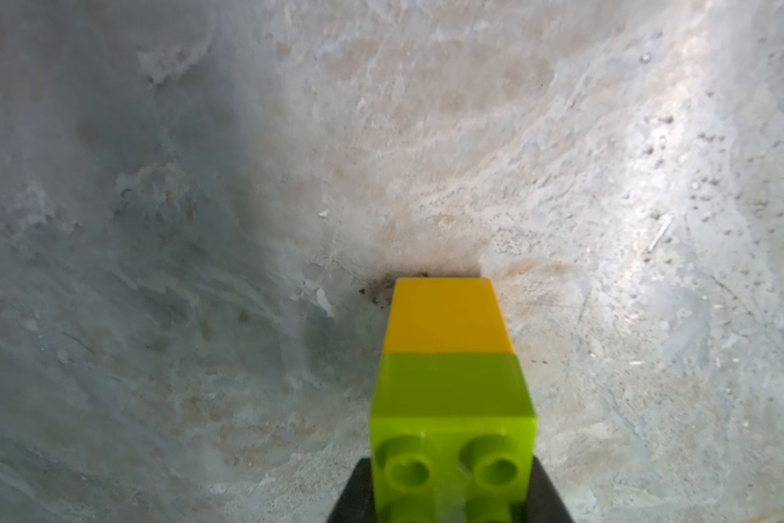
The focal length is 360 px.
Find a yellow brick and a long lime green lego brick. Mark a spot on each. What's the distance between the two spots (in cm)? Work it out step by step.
Yellow brick: at (445, 312), depth ≈ 9.9 cm
Long lime green lego brick: at (452, 475), depth ≈ 7.0 cm
Gap in the image plane ≈ 2.6 cm
Depth gap = 9.9 − 7.0 = 2.9 cm
Distance = √(gap in the image plane² + depth gap²) = √(2.6² + 2.9²) = 3.9 cm
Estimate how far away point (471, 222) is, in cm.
11.4
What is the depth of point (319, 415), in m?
0.154
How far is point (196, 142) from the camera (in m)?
0.110
